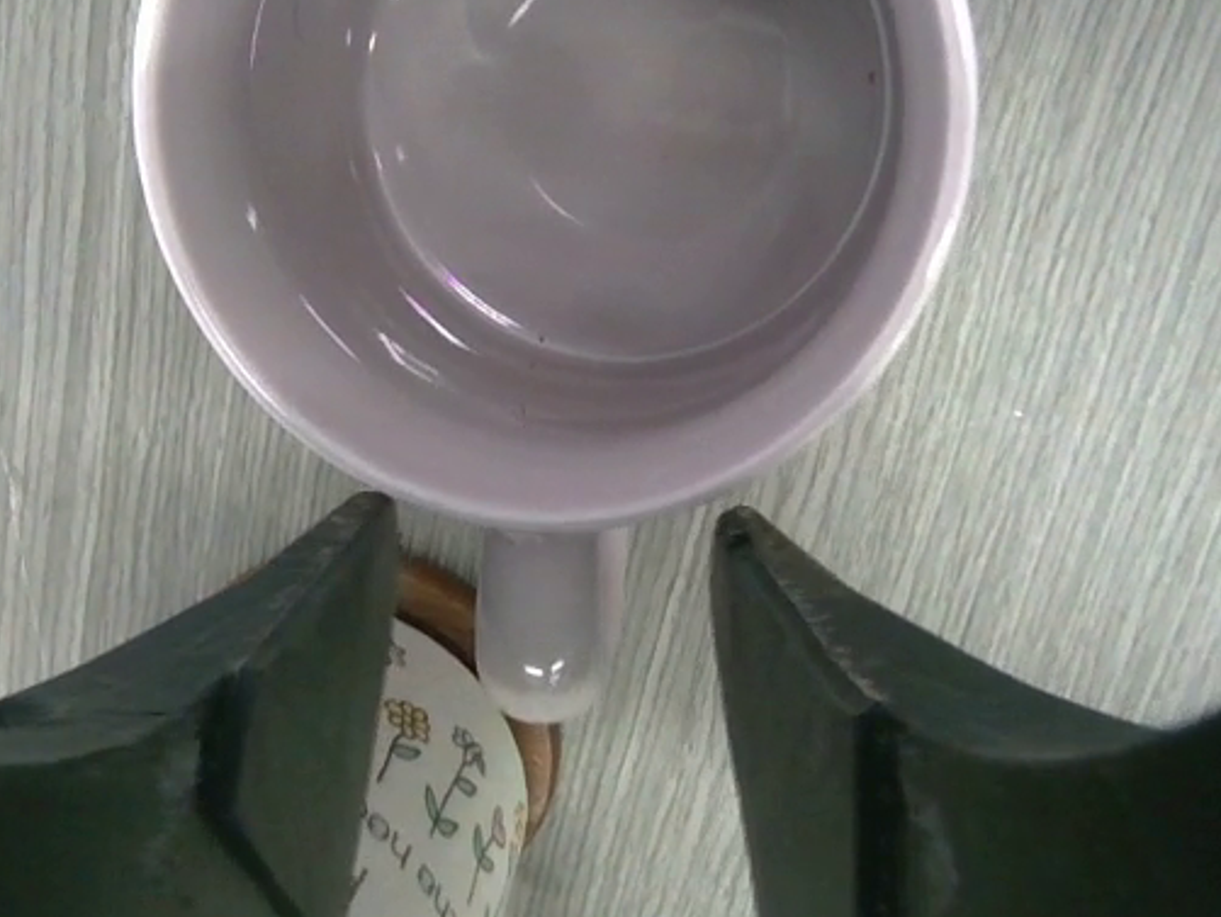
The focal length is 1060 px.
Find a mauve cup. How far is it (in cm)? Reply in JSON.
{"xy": [558, 54], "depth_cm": 15.9}
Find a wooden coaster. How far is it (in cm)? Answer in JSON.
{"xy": [436, 602], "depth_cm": 22.2}
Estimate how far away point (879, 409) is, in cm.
20.9
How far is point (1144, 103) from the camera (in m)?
0.189
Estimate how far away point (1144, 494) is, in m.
0.205
